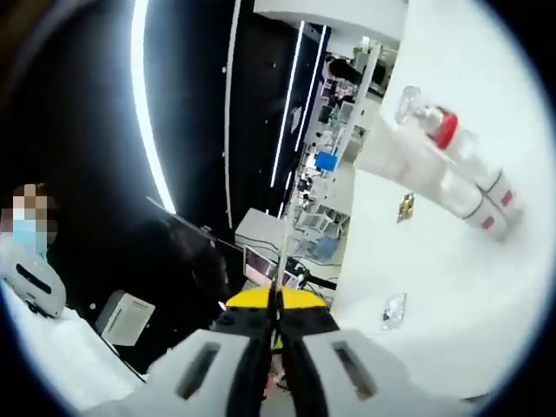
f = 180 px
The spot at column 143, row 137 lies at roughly 4.1 ft from the camera.
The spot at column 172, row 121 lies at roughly 5.9 ft from the camera.
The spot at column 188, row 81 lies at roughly 5.4 ft from the camera.
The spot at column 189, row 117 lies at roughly 6.6 ft from the camera.
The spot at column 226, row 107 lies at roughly 8.1 ft from the camera.
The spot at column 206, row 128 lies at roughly 7.8 ft from the camera.
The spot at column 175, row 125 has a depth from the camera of 6.1 ft.
